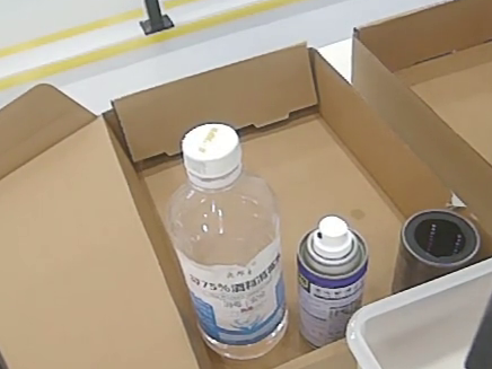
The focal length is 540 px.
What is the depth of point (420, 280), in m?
0.360
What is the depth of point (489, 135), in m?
0.520
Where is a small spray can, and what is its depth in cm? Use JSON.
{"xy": [332, 253], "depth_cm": 32.8}
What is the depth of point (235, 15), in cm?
233.7
